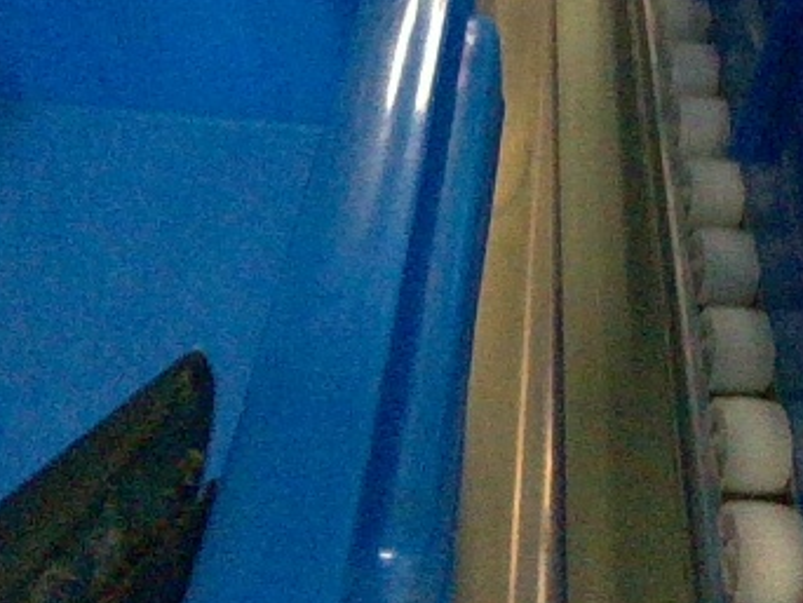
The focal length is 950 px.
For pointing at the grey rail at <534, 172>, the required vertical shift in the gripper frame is down.
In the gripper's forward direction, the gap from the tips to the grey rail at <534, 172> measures 8.3 inches.
